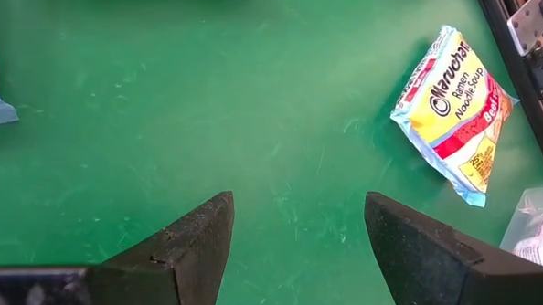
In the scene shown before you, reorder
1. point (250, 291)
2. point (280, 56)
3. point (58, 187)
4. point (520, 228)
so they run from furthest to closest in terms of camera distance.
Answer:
point (520, 228) → point (280, 56) → point (250, 291) → point (58, 187)

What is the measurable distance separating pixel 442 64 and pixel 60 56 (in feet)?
0.902

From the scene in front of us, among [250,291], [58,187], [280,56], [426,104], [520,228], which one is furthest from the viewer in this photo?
[520,228]

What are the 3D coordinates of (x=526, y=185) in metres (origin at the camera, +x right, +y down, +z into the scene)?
(0.313, 0.041, 0.358)

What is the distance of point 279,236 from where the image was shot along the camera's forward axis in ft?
0.594

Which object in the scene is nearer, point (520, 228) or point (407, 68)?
point (407, 68)

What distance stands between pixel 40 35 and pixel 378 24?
24.2 centimetres

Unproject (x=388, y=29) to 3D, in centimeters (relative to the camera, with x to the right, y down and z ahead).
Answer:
(10.5, -11.0, 26.3)

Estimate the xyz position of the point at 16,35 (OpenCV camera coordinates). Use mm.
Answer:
(-113, -52, 130)

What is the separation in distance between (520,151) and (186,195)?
41.1 cm

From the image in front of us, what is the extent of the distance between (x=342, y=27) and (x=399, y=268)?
0.202m

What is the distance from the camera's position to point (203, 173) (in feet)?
0.535

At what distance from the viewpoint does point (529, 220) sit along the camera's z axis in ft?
1.028

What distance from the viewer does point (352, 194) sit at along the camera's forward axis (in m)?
0.215

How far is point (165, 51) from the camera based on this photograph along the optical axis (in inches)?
6.36

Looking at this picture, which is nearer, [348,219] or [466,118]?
[348,219]

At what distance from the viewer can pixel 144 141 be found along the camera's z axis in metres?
0.151

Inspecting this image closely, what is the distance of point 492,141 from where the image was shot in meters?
0.252

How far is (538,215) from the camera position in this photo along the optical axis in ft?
1.018

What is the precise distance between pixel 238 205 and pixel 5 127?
112mm

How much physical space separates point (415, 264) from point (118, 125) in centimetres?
13.9

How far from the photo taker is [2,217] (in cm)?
12.0

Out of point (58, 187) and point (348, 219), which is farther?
point (348, 219)
